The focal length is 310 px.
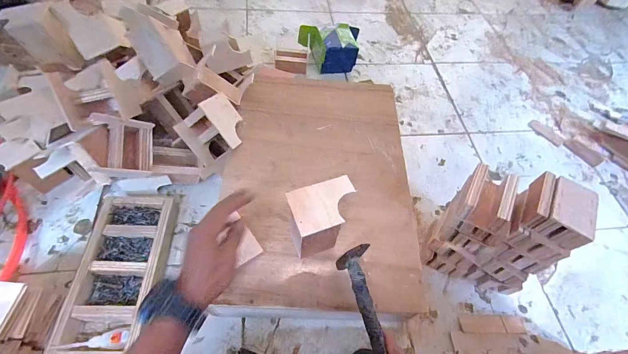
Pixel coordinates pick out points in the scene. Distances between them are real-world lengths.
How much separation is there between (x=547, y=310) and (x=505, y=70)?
739 millimetres

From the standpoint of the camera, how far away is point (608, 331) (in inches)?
23.42

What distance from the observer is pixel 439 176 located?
2.548ft

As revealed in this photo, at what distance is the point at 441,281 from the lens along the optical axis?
63.3 cm

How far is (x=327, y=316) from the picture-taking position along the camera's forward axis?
1.886 feet

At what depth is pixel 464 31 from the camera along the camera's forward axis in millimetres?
1107

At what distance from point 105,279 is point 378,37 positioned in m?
1.013

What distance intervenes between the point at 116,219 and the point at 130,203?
3.9 centimetres

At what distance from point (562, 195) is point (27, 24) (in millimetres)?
922

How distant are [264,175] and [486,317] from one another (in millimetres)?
504

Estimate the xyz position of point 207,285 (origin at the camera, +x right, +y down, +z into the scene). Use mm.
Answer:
(-117, 120, 343)

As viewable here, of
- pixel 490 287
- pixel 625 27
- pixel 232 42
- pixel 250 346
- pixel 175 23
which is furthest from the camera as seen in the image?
pixel 625 27

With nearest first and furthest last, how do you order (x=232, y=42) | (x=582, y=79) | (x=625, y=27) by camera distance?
(x=232, y=42), (x=582, y=79), (x=625, y=27)

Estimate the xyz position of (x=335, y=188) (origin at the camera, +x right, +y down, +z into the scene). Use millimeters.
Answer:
(33, 18, 463)

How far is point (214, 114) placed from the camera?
58.8cm

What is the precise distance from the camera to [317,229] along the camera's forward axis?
42.5 cm

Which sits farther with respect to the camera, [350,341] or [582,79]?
[582,79]

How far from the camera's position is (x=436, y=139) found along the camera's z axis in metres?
0.838

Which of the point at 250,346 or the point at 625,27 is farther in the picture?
the point at 625,27

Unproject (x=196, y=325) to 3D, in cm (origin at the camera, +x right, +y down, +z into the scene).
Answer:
(-12.7, 16.2, 33.9)

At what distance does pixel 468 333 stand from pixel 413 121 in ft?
1.745

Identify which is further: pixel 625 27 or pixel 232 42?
pixel 625 27

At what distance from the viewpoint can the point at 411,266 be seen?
20.05 inches
